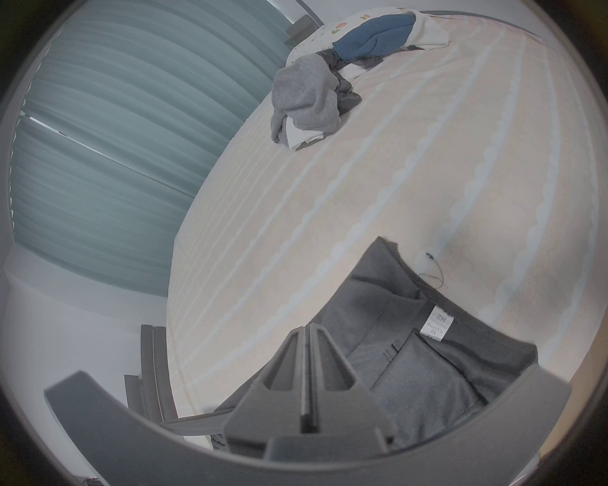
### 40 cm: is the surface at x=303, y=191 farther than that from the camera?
Nope

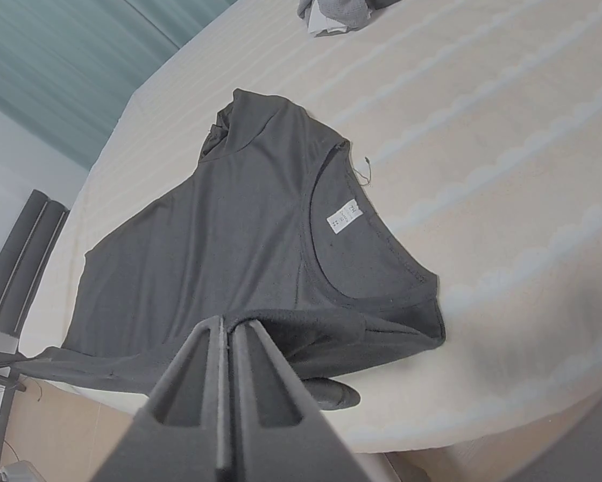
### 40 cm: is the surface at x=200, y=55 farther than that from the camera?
Yep

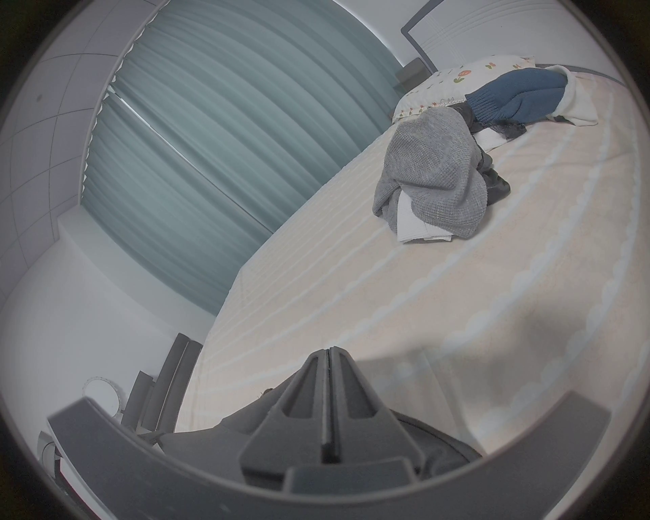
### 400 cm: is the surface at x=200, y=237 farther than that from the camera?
Nope

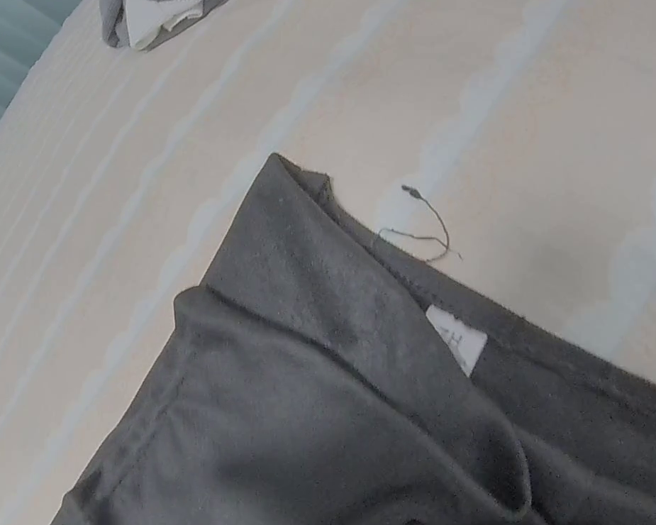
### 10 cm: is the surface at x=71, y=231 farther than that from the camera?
Yep

